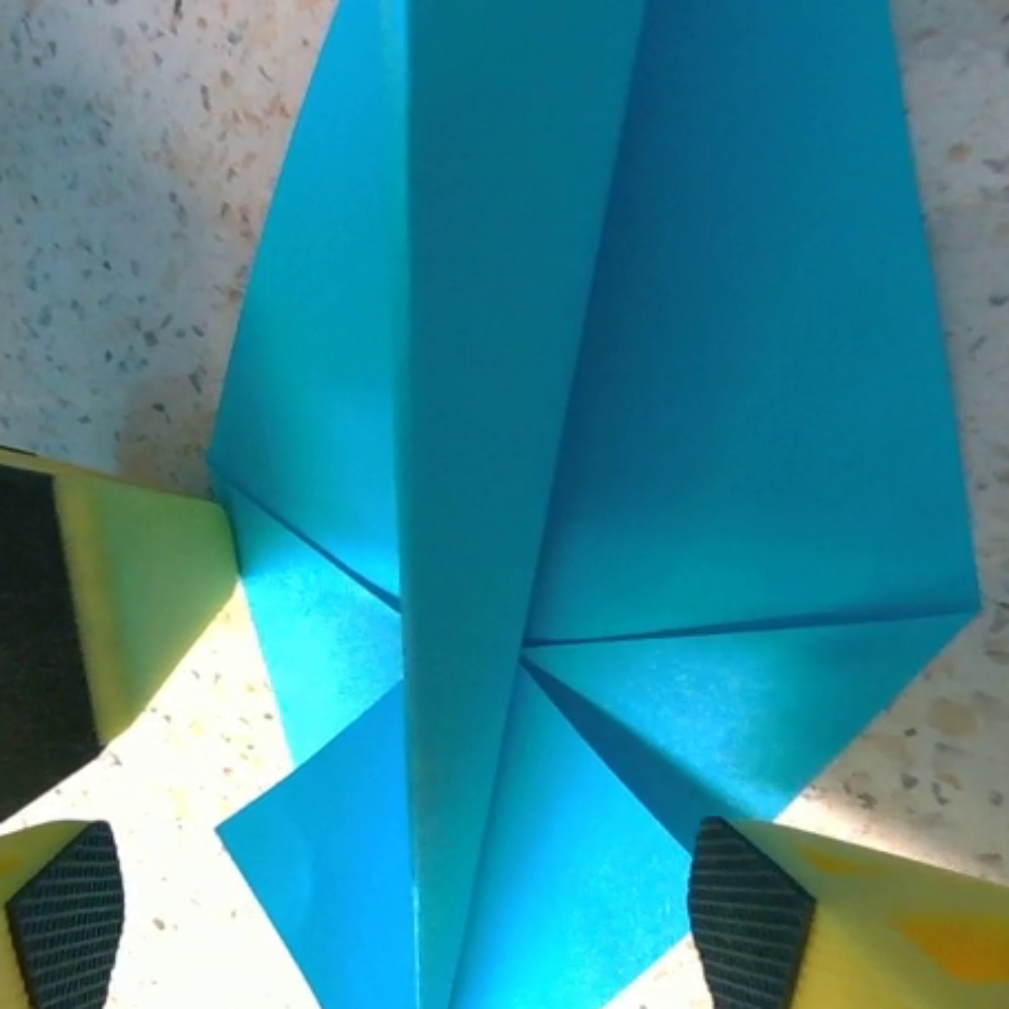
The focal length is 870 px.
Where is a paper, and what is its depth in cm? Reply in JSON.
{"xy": [590, 466], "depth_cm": 10.5}
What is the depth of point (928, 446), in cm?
8.8
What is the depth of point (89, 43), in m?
0.143
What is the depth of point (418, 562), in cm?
10.0
